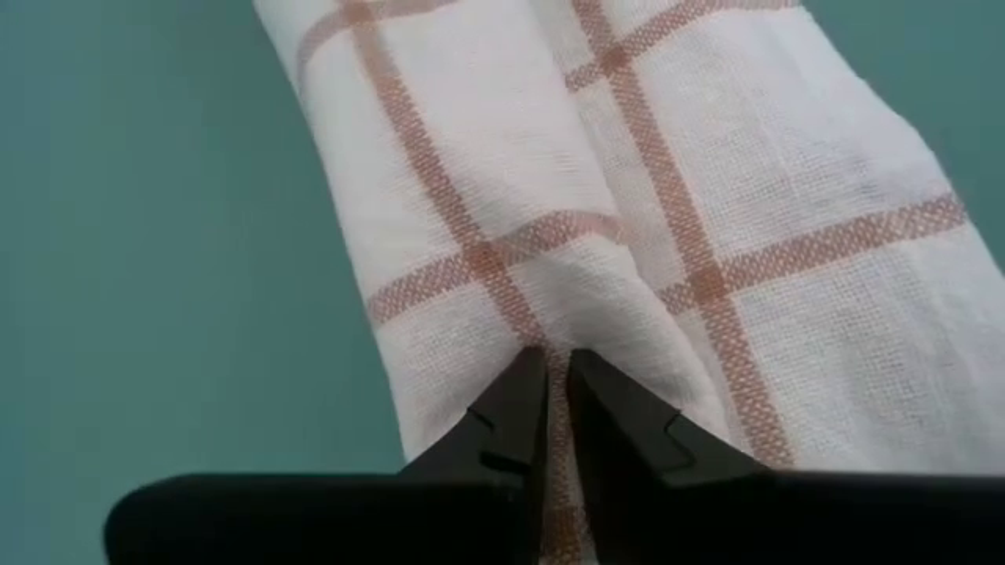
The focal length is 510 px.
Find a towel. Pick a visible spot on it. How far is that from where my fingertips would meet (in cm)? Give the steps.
Where the fingertips would meet: pixel (556, 372), depth ~ 10.9 cm
Towel: pixel (628, 222), depth ~ 11.1 cm
Ahead = object depth - fingertip depth = 11.1 - 10.9 = 0.2 cm
Right of the fingertips ~ 1.6 cm
Down from the fingertips ~ -3.2 cm
Straight-line distance = sqrt(ahead**2 + right**2 + down**2) = sqrt(0.2**2 + 1.6**2 + (-3.2)**2) = 3.6 cm
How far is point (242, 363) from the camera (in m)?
0.154
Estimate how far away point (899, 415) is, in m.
0.094
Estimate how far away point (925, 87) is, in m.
0.128
